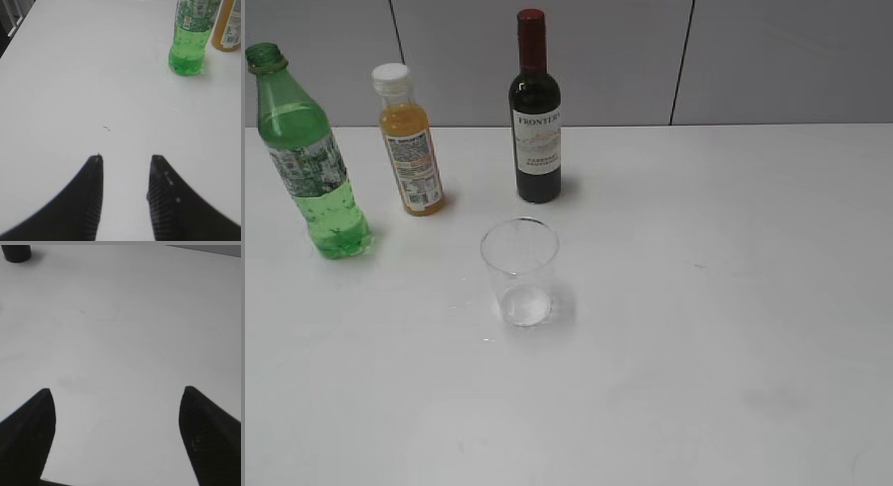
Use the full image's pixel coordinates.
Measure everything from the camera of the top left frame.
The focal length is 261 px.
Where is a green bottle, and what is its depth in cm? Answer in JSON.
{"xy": [191, 30], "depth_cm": 38.8}
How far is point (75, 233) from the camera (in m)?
0.063
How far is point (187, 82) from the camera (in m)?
0.458
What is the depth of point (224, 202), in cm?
33.0
